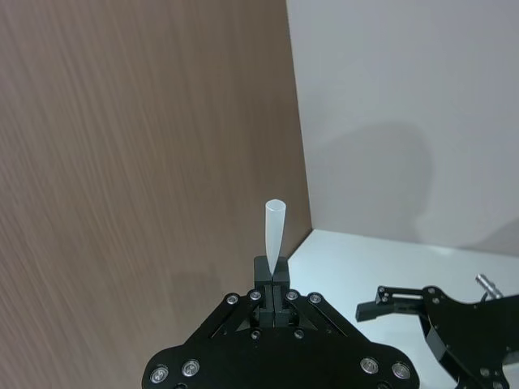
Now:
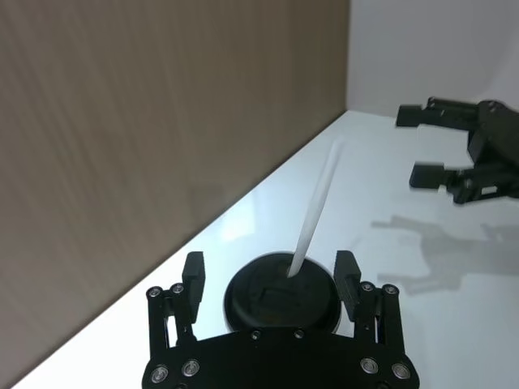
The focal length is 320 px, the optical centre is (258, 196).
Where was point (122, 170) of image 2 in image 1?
[119, 294]
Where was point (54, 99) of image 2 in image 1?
[77, 238]
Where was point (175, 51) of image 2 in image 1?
[178, 192]
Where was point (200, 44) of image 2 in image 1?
[199, 185]
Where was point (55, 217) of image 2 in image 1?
[52, 341]
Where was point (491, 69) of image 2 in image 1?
[435, 210]
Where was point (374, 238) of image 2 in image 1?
hidden
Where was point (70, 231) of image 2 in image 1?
[62, 354]
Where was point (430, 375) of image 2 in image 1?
out of view
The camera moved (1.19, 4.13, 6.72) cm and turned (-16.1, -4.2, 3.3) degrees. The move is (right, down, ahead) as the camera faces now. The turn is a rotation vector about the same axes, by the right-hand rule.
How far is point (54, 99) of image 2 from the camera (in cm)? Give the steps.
In image 1: (77, 238)
Lens distortion: small
Without the rotation = (77, 238) rotated by (16.1, 4.2, -3.3) degrees = (107, 157)
Disparity in y = 157 - 99 = 58 px
Pixels from centre = 157 - 196 = -39 px
Depth = (focal length * move down - pixels from centre * move ahead) / disparity = (320 * 4.13 - (-39) * 6.72) / 58 = (1321.6 - (-262.08)) / 58 = 1583.68 / 58 = 27.3 cm
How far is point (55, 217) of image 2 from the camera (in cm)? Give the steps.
In image 1: (52, 341)
Lens distortion: small
Without the rotation = (52, 341) rotated by (16.1, 4.2, -3.3) degrees = (104, 248)
Disparity in x = 104 - 55 = 49 px
Pixels from centre = 104 - 258 = -154 px
Depth = (focal length * move right - pixels from centre * move ahead) / disparity = (320 * 1.19 - (-154) * 6.72) / 49 = (380.8 - (-1034.88)) / 49 = 1415.68 / 49 = 28.9 cm
